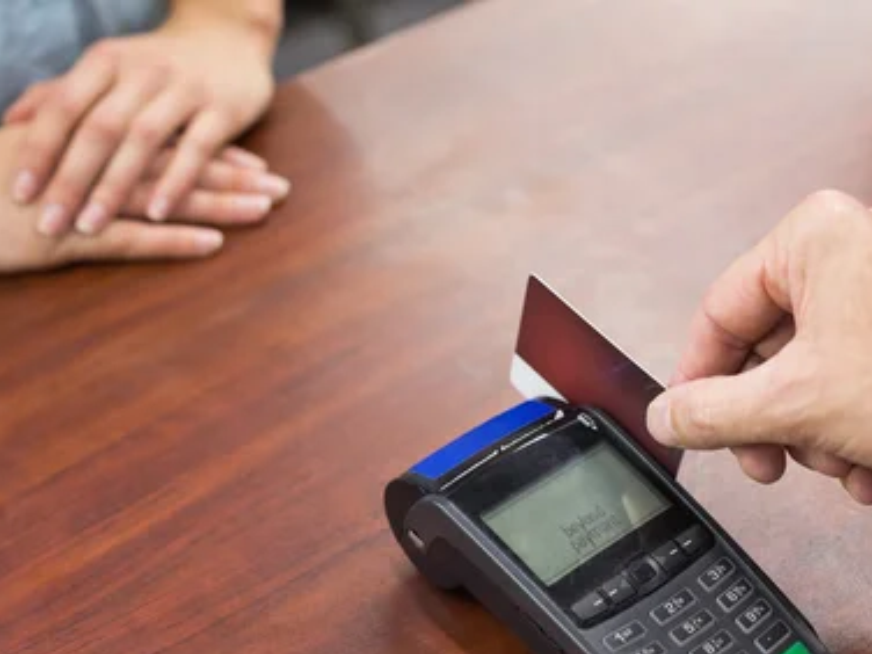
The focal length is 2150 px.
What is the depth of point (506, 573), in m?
0.727
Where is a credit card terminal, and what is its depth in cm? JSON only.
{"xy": [618, 585], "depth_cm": 73.2}
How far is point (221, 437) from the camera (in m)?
0.828
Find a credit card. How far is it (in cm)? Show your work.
Location: (583, 369)
Opposite edges: (522, 314), (682, 458)
Size in the image = √((682 − 522)² + (458 − 314)²) = 215 px
True size ≈ 7.7 cm
Depth = focal length × true size ÷ size in the image = 2150 × 7.7 ÷ 215 = 77.0 cm
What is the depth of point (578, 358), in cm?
76.7
